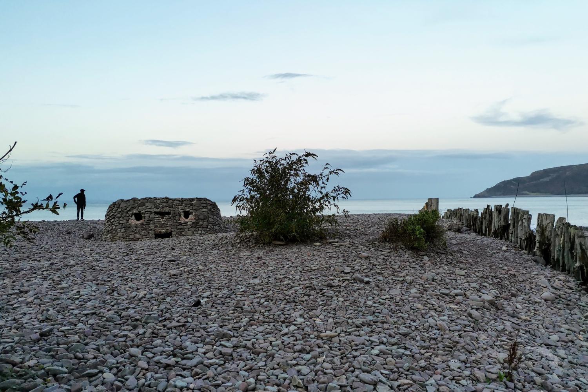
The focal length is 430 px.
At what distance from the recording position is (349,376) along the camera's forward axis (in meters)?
4.39

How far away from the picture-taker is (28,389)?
12.4ft

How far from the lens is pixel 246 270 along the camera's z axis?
26.0ft

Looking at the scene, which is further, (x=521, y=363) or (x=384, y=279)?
(x=384, y=279)

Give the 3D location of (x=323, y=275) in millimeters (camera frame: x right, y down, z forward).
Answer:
(510, 1367, 7383)

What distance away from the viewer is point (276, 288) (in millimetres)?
6828

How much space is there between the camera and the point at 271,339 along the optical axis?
16.9ft

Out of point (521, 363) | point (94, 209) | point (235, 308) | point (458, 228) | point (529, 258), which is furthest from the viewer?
point (94, 209)

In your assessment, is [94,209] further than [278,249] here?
Yes

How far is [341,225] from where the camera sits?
1250 cm

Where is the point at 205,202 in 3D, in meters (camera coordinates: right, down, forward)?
(-2.99, 0.21, 14.58)

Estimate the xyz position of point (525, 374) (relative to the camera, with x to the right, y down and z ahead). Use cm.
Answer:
(260, 199, 480)

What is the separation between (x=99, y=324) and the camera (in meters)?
5.34

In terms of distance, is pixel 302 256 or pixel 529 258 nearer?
pixel 302 256

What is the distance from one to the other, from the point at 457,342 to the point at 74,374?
4349mm

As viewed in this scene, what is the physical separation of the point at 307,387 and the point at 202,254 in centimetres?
572

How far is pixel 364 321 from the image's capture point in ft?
18.8

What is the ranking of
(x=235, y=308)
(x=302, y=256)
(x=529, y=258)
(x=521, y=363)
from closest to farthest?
(x=521, y=363) < (x=235, y=308) < (x=302, y=256) < (x=529, y=258)

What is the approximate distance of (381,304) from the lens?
6340 mm

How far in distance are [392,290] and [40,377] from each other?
191 inches

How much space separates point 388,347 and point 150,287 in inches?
155

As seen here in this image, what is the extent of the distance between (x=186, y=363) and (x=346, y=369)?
5.53 ft

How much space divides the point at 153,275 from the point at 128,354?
3188 millimetres
